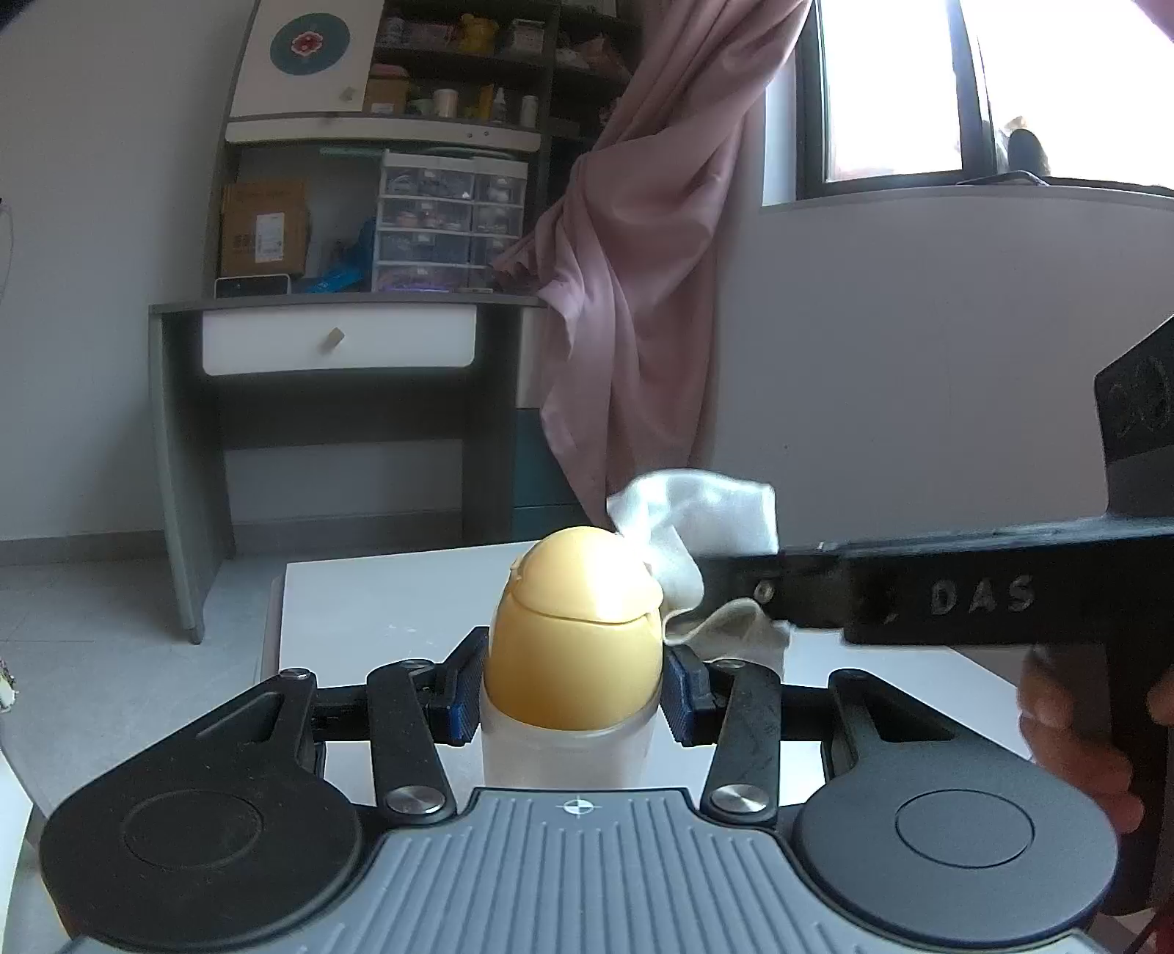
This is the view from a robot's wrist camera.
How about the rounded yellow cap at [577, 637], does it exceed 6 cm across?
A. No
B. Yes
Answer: A
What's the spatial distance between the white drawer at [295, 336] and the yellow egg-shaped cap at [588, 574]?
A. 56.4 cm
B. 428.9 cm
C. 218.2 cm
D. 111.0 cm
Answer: D
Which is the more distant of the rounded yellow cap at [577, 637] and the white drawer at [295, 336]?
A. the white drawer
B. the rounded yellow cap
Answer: A
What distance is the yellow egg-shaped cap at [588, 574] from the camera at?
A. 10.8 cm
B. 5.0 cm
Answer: A
